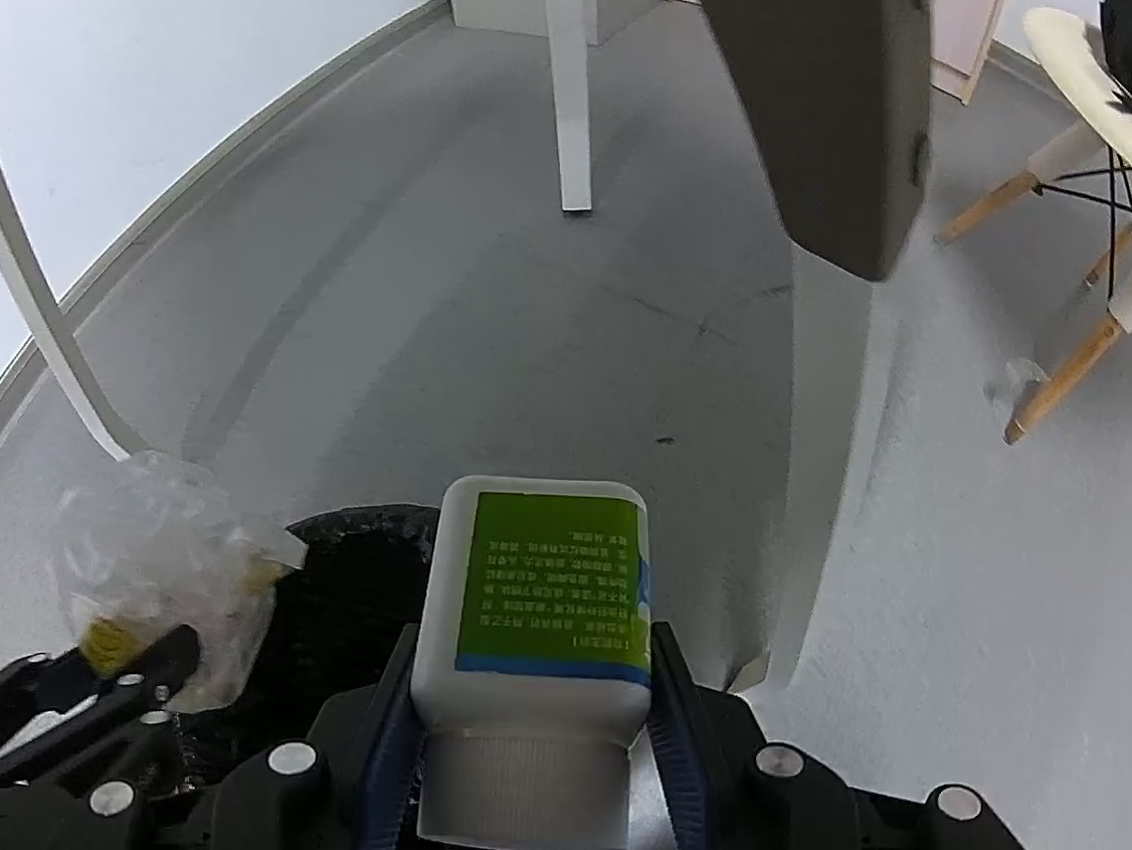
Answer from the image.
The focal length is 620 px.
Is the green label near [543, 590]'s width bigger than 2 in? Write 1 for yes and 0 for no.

0

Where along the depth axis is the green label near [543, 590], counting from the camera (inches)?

approximately 3.9 in

